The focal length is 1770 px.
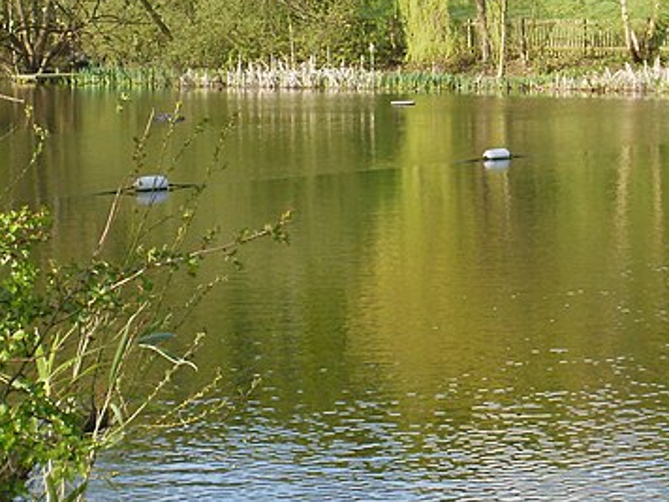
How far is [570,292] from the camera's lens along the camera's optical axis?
12343 millimetres

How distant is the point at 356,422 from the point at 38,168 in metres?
9.59

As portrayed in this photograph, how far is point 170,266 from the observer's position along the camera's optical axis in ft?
13.2

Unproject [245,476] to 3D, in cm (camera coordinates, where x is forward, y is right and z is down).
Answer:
(796, -40, 100)

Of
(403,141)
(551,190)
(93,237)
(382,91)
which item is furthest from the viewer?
(382,91)

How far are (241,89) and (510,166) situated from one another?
11611 mm

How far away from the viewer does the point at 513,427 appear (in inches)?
349

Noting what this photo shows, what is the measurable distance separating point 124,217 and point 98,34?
9.73 metres

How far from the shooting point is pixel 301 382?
972 cm

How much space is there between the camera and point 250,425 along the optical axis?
8.90m

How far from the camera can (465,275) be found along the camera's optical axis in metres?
13.1

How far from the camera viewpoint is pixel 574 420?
355 inches

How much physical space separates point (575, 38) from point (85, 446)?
30.9 m

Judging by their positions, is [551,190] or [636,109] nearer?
[551,190]

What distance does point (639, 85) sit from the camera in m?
29.7

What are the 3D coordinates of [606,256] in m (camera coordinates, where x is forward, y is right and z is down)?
(13.72, 2.07, 0.04)

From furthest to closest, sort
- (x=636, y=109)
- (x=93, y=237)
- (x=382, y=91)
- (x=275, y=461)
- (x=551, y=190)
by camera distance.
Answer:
(x=382, y=91)
(x=636, y=109)
(x=551, y=190)
(x=93, y=237)
(x=275, y=461)

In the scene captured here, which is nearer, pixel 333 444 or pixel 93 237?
pixel 333 444

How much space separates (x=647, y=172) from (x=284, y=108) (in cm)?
965

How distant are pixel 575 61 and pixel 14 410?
30637 mm

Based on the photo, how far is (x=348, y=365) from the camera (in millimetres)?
10133

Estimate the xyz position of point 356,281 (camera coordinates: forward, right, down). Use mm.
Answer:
(12748, 152, 214)

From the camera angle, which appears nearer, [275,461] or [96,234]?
[275,461]
